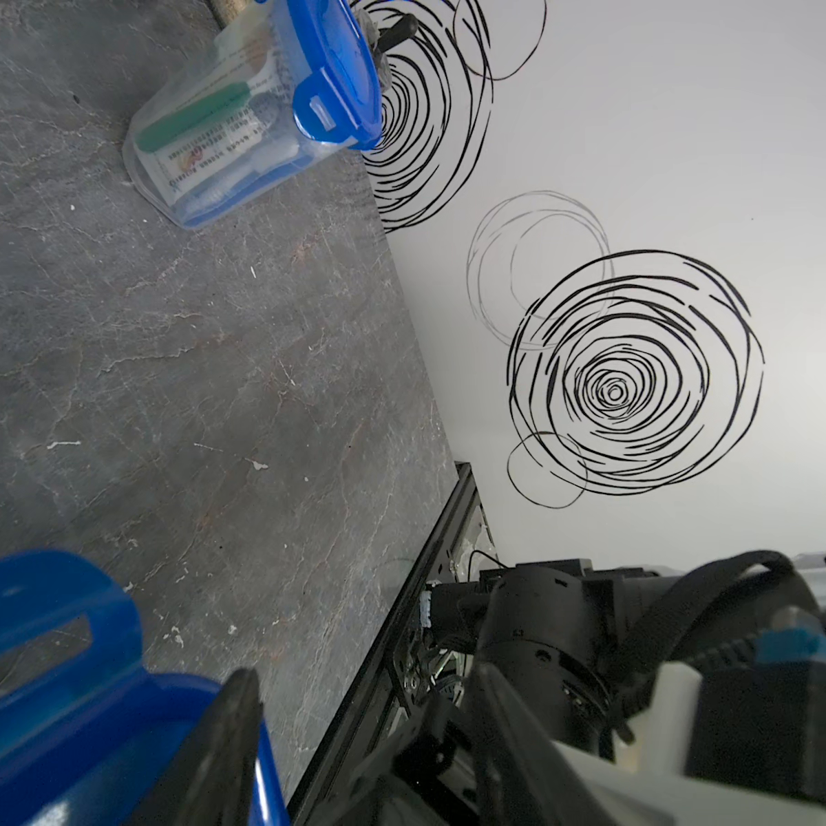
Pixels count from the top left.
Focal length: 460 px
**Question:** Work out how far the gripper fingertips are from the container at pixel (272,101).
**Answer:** Approximately 0.257 m.

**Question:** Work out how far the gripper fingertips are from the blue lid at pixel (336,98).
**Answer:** Approximately 0.241 m.

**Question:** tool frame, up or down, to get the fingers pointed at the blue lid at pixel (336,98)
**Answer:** Up.

